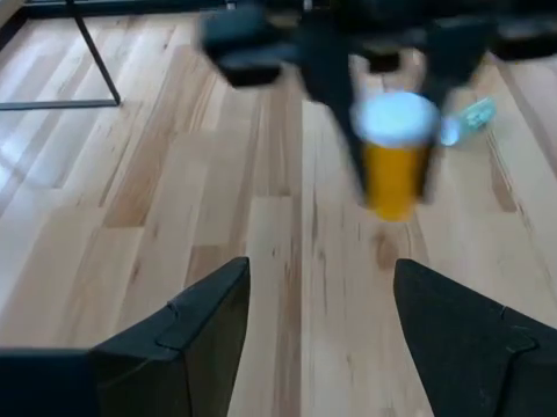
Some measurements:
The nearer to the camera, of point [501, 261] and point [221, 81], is point [501, 261].
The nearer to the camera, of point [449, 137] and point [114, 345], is point [114, 345].
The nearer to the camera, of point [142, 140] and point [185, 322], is point [185, 322].
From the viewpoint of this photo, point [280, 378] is 23.8 centimeters away.
